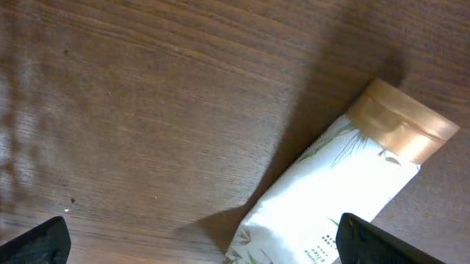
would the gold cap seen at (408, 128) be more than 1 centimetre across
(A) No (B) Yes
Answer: (B)
